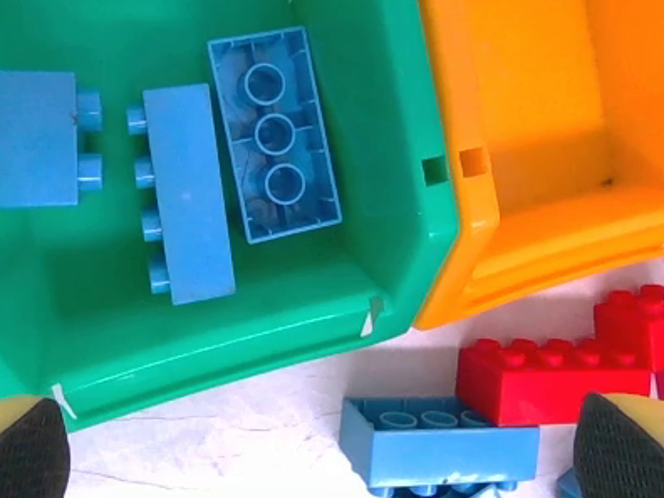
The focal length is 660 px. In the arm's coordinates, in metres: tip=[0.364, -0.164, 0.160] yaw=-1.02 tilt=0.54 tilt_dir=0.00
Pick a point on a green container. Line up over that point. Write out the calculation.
Green container: pixel (418, 136)
Where the gripper would land: (211, 303)
Gap right in the image ≈ 0.045 m
Gap up in the image ≈ 0.046 m
Image right, in the arm's axes = (cos(yaw), sin(yaw)) = (cos(-1.02), sin(-1.02)) = (0.523, -0.852)
Image up, in the arm's axes = (-sin(yaw), cos(yaw)) = (0.852, 0.523)
Move = gap right × image right + gap up × image up = 0.045 × (0.523, -0.852) + 0.046 × (0.852, 0.523) = (0.063, -0.014) m
New position = tip + move = (0.364, -0.164) + (0.063, -0.014) = (0.427, -0.178) m
Distance to move = √(0.063² + (-0.014)²) = 0.065 m
Lined up already (within 0.02 m)? 0.065 ≥ 0.02, so no
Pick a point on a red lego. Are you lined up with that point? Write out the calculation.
Red lego: pixel (552, 371)
Where the gripper would land: (211, 303)
Gap right in the image ≈ 0.120 m
Gap up in the image ≈ -0.032 m
Image right, in the arm's axes = (cos(yaw), sin(yaw)) = (cos(-1.02), sin(-1.02)) = (0.523, -0.852)
Image up, in the arm's axes = (-sin(yaw), cos(yaw)) = (0.852, 0.523)
Move = gap right × image right + gap up × image up = 0.120 × (0.523, -0.852) + (-0.032) × (0.852, 0.523) = (0.035, -0.119) m
New position = tip + move = (0.364, -0.164) + (0.035, -0.119) = (0.399, -0.283) m
Distance to move = √(0.035² + (-0.119)²) = 0.124 m
Lined up (within 0.02 m)? 0.124 ≥ 0.02, so no
